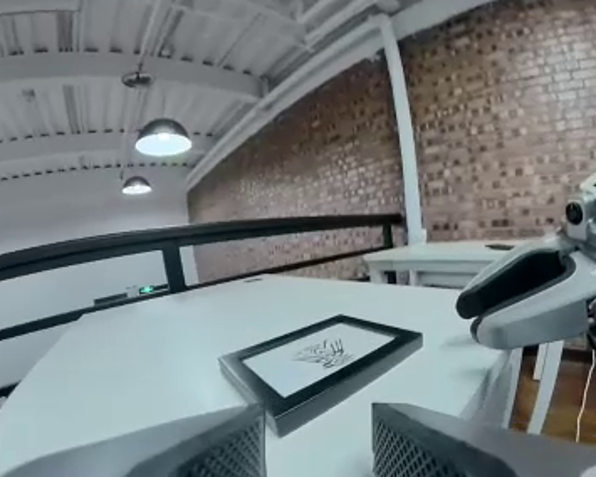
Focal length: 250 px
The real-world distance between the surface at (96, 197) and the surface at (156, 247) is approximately 5.34 m.
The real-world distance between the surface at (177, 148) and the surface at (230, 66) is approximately 1.29 m.
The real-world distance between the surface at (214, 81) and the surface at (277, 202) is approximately 1.63 m.
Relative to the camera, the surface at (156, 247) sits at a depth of 0.87 m.
